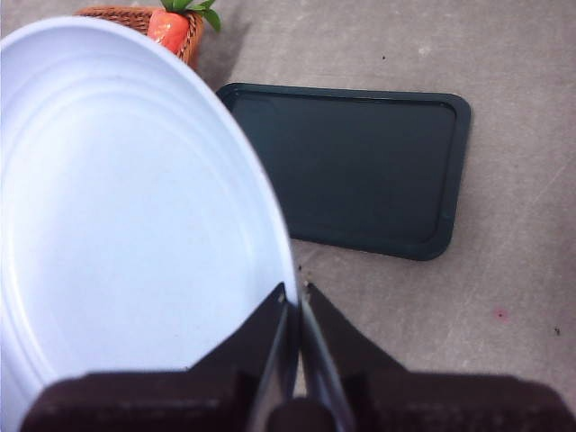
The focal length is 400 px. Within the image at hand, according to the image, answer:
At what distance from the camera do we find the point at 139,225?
16.9cm

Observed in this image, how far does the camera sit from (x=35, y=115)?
0.173m

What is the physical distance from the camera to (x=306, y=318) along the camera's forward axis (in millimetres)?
109

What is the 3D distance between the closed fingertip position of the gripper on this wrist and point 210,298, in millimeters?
51

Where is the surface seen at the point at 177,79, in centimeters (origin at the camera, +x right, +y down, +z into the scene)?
(-4.0, -4.6, 14.0)

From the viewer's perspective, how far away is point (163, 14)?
0.421 meters

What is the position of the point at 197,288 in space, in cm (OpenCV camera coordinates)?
(-3.9, 3.0, 16.3)

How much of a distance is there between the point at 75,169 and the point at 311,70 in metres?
0.320

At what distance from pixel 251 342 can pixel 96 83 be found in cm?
12.6

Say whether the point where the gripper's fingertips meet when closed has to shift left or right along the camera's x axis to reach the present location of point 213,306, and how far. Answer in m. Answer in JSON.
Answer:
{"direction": "left", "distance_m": 0.033}

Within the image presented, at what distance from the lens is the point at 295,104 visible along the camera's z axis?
42.4cm

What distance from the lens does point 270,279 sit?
0.143 metres

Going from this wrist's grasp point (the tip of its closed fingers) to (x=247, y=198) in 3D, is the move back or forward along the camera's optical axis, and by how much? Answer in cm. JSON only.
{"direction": "forward", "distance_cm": 2.2}

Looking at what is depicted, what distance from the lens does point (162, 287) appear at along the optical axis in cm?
17.0

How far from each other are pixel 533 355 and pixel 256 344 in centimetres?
27.2

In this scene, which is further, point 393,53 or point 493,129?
point 393,53

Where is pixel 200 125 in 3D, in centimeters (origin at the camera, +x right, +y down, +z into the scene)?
(-3.4, -3.2, 14.7)

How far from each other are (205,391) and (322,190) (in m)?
0.326

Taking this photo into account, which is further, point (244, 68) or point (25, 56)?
point (244, 68)

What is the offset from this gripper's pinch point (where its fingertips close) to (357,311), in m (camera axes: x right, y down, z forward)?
(0.049, 0.049, 0.204)

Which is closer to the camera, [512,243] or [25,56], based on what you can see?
[25,56]

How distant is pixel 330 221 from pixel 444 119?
141 mm

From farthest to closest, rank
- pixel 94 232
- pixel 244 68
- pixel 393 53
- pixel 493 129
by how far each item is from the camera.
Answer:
pixel 244 68 > pixel 393 53 > pixel 493 129 > pixel 94 232

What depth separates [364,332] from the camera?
0.320 m

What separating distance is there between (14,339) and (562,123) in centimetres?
41.3

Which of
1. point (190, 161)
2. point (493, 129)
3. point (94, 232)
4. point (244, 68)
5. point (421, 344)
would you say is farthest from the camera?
point (244, 68)

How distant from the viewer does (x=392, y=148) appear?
0.375 m
